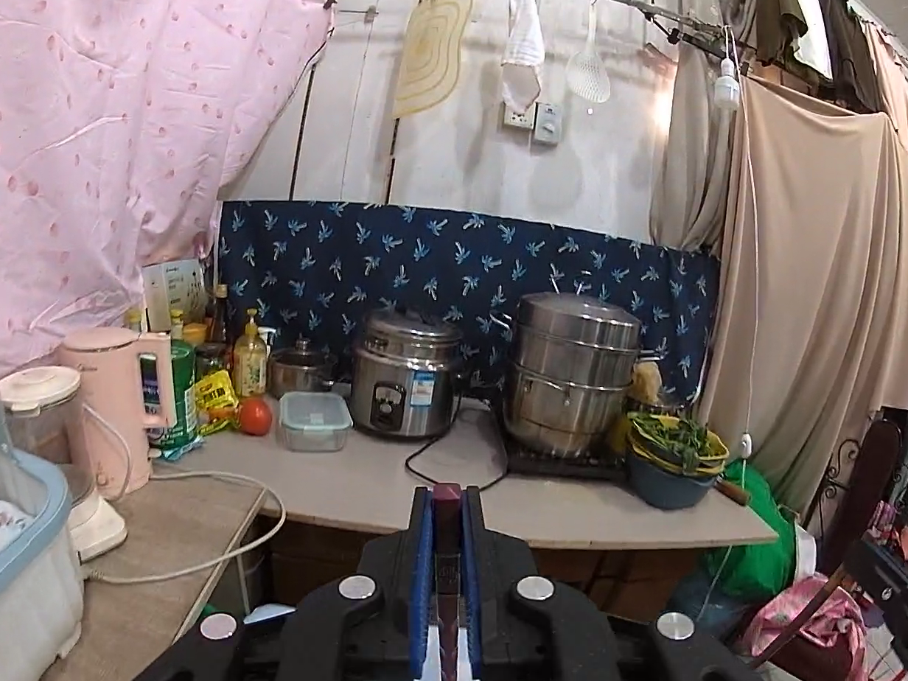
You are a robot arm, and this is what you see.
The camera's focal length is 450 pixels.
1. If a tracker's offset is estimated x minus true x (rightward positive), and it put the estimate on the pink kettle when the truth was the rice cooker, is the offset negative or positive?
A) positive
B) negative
B) negative
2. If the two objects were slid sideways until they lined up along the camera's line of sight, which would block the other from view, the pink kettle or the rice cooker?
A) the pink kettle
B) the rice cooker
A) the pink kettle
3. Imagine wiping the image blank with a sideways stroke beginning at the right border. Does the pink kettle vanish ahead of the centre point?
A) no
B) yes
A) no
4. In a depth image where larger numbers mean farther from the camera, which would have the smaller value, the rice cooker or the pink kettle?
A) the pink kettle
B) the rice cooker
A) the pink kettle
